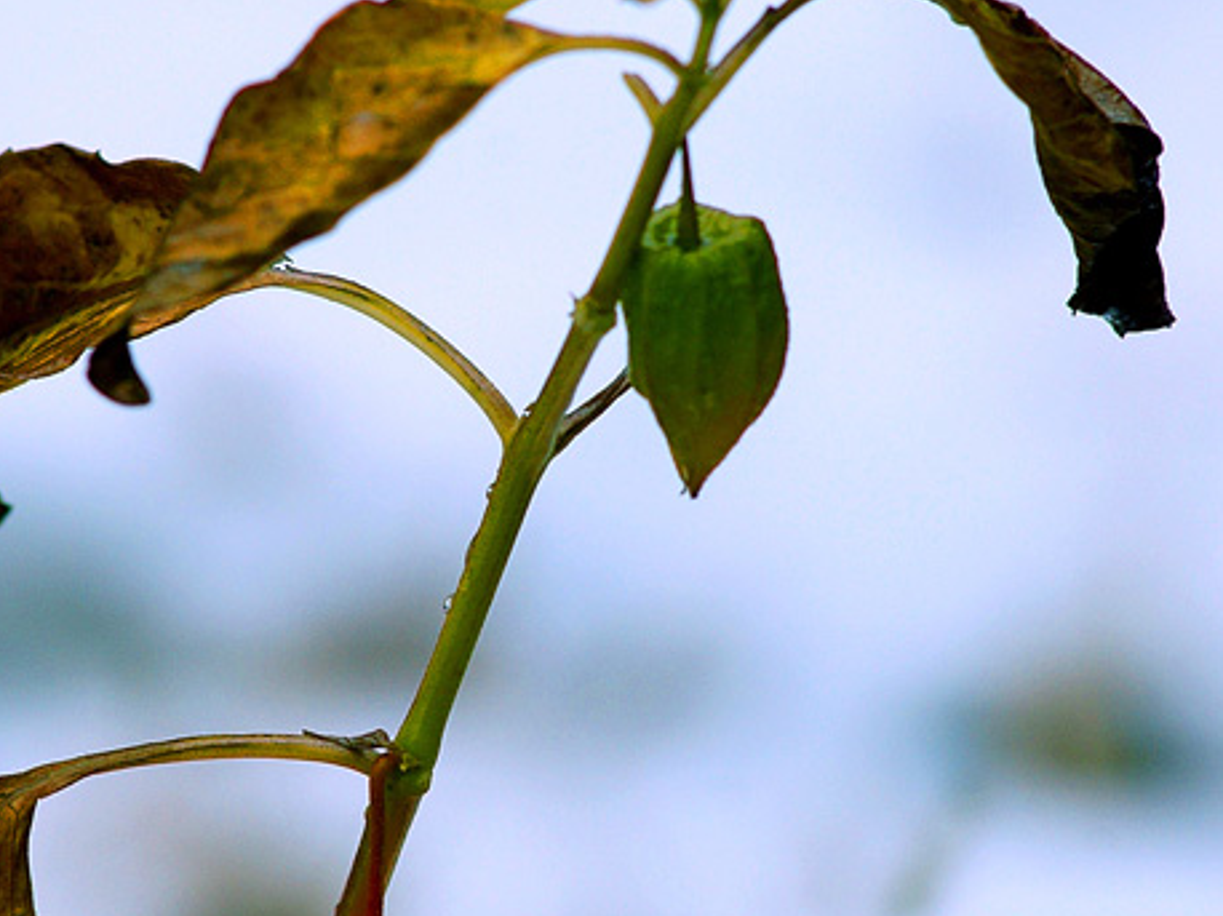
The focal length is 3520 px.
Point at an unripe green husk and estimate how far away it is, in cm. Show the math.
Pixel: (706, 332)
Opposite edges: (698, 492), (706, 206)
Size in the image = √((706 - 698)² + (492 - 206)²) = 286 px
Physical size ≈ 2.7 cm
Distance from the camera = focal length × physical size / size in the image = 3520 × 2.7 / 286 = 33.2 cm
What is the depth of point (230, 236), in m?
0.31
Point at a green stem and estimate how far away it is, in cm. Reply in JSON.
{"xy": [508, 527], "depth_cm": 34.1}
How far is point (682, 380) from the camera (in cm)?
32.8
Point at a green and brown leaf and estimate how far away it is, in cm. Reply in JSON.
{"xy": [110, 287], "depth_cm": 38.9}
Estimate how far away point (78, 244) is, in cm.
39.2
